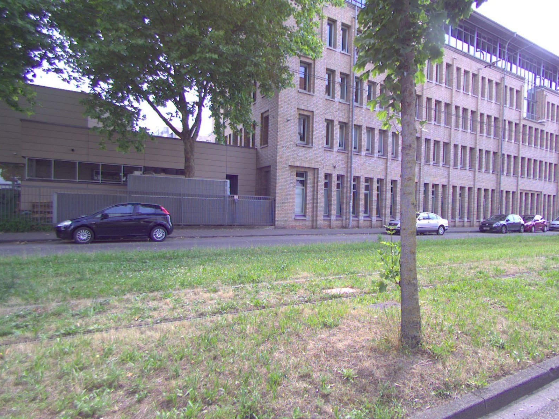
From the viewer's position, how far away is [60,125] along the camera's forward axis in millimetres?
18866

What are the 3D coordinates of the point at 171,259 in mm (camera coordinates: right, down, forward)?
(-2594, 1162, 8538)

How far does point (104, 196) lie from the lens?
56.5 ft

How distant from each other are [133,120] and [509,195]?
36.3 m

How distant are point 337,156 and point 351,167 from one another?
1418mm

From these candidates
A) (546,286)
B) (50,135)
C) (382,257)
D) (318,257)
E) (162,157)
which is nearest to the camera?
(382,257)

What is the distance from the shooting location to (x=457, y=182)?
29.9 metres

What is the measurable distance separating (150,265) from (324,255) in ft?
14.9

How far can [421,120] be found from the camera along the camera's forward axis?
323 centimetres

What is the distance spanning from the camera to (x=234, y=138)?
93.3 ft

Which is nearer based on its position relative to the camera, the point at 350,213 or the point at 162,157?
the point at 162,157

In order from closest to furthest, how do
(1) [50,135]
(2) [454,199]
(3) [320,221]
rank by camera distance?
(1) [50,135] → (3) [320,221] → (2) [454,199]

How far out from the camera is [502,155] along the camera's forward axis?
33.2m

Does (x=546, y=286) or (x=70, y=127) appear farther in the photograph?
(x=70, y=127)

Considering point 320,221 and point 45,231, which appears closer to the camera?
point 45,231

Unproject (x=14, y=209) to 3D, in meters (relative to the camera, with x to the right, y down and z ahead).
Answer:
(-11.40, -0.01, 15.69)

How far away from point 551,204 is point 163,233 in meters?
44.1

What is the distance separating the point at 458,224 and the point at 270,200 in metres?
18.4

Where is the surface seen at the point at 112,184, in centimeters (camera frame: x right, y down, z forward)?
(-936, -134, 2009)

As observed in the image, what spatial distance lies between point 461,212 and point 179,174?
80.4ft

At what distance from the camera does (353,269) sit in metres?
7.75

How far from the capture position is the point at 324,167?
2306 centimetres

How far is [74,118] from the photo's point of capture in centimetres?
2305
